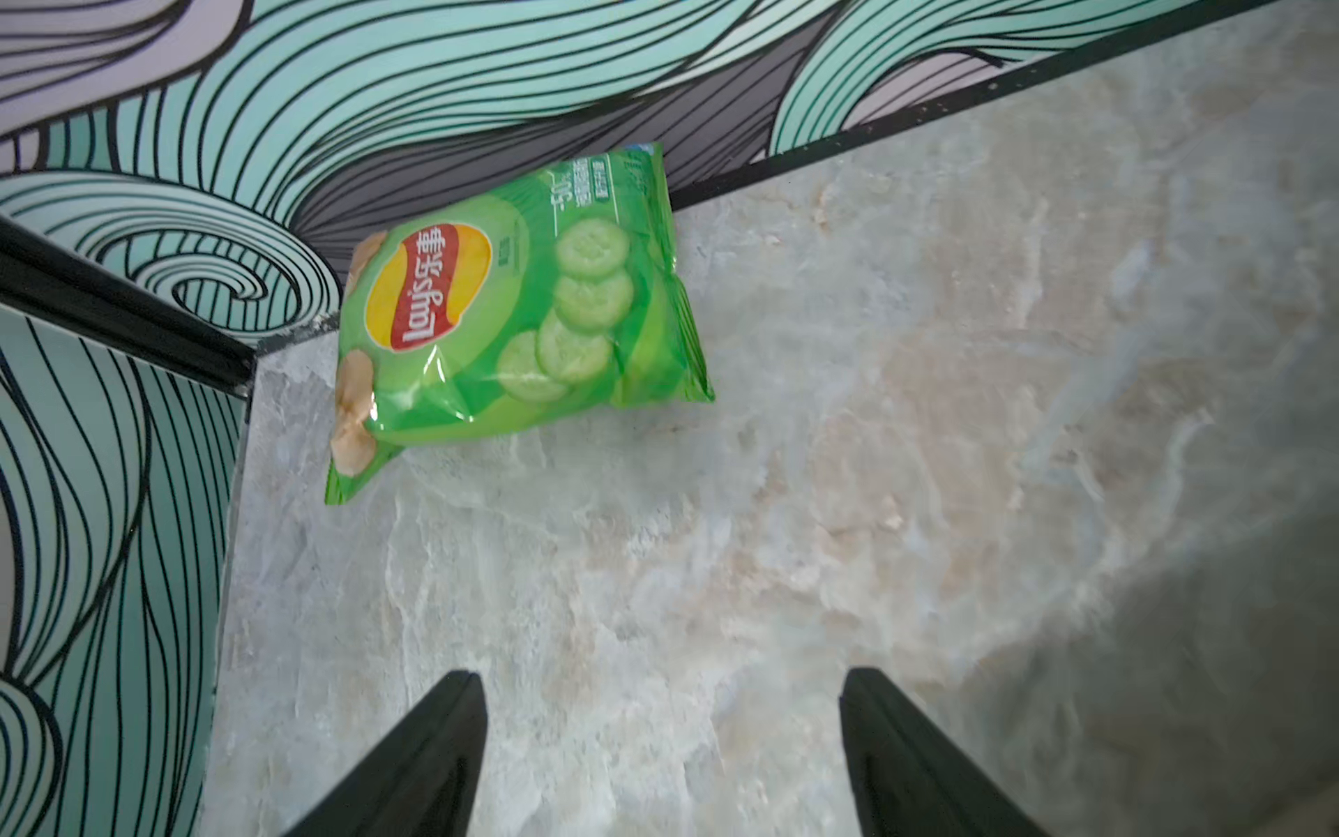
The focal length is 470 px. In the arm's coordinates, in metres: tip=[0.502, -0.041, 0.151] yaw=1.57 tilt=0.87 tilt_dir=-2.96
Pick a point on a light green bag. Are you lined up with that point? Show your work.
Light green bag: at (508, 318)
Going straight down, the gripper lands at: (725, 654)
Gap right in the image ≈ -0.088 m
Gap up in the image ≈ 0.139 m
Image right, in the arm's axes = (cos(yaw), sin(yaw)) = (cos(1.57), sin(1.57)) = (0.001, 1.000)
Image up, in the arm's axes = (-sin(yaw), cos(yaw)) = (-1.000, 0.001)
Move = gap right * image right + gap up * image up = -0.088 * (0.001, 1.000) + 0.139 * (-1.000, 0.001) = (-0.139, -0.088) m
Goal = tip + move = (0.502, -0.041) + (-0.139, -0.088) = (0.363, -0.129) m
Length of the move = sqrt((-0.139)^2 + (-0.088)^2) = 0.165 m
Lined up (within 0.02 m)? 0.165 >= 0.02, so no
